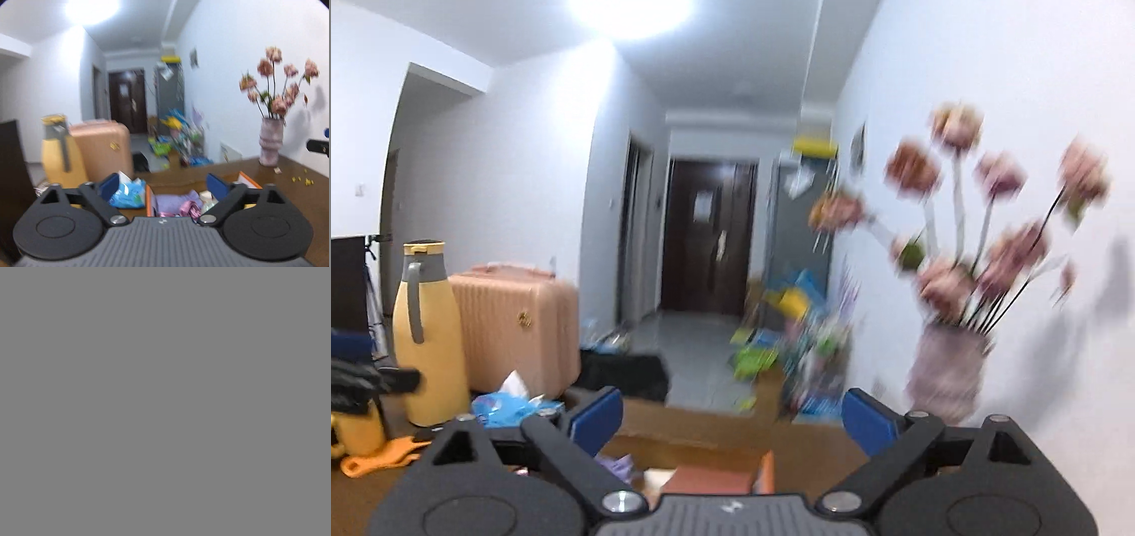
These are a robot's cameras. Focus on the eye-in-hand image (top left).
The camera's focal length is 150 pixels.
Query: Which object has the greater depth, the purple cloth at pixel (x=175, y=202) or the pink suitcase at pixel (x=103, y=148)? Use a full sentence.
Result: Out of the purple cloth at pixel (x=175, y=202) and the pink suitcase at pixel (x=103, y=148), the one further from the camera is the pink suitcase.
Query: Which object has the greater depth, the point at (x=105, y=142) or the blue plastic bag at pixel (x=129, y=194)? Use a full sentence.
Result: Out of the point at (x=105, y=142) and the blue plastic bag at pixel (x=129, y=194), the one further from the camera is the point at (x=105, y=142).
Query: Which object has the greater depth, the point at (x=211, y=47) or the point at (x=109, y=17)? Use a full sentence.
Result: Out of the point at (x=211, y=47) and the point at (x=109, y=17), the one further from the camera is the point at (x=109, y=17).
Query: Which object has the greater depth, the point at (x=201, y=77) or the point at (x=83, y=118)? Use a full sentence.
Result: Out of the point at (x=201, y=77) and the point at (x=83, y=118), the one further from the camera is the point at (x=83, y=118).
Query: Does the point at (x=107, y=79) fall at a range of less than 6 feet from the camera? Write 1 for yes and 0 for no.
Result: 0
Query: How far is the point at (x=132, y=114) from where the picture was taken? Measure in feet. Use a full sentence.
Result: The camera depth at the point at (x=132, y=114) is 15.5 feet.
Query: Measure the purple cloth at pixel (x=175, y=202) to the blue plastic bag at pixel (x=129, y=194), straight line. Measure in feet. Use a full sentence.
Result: The purple cloth at pixel (x=175, y=202) and the blue plastic bag at pixel (x=129, y=194) are 0.5 feet apart.
